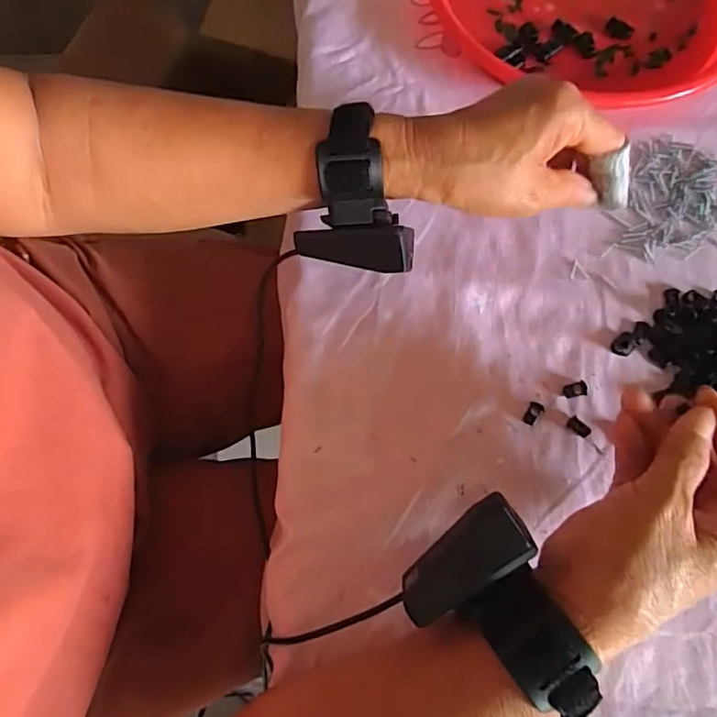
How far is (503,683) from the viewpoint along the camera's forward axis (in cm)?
24.4

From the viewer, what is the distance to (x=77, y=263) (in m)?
0.429

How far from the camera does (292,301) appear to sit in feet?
1.218

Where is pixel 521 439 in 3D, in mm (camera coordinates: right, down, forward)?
(101, 50, 341)

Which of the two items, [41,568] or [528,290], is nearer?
[41,568]

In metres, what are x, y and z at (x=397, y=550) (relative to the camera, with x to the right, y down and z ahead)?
(0.023, 0.112, 0.321)

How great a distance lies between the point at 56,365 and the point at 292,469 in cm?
14.7

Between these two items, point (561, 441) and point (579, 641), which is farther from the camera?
point (561, 441)

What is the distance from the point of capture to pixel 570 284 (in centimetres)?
37.1

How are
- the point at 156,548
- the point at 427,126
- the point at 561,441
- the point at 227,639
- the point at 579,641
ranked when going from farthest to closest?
the point at 156,548
the point at 227,639
the point at 561,441
the point at 427,126
the point at 579,641

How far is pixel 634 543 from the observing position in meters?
0.247

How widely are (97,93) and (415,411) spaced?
0.250 meters

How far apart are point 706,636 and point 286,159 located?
0.350 m

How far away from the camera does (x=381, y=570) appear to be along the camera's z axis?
31.9 centimetres

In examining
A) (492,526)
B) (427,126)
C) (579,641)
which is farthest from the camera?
(427,126)

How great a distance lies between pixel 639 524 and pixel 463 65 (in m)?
0.355

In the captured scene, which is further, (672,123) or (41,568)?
(672,123)

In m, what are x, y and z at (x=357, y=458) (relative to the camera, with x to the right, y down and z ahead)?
(-0.001, 0.062, 0.340)

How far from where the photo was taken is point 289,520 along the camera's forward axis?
1.077 feet

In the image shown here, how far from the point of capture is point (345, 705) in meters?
0.264

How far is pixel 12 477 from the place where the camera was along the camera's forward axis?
26.8 cm

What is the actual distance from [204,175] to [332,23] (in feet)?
0.745

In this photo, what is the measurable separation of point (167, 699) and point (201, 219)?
1.026ft
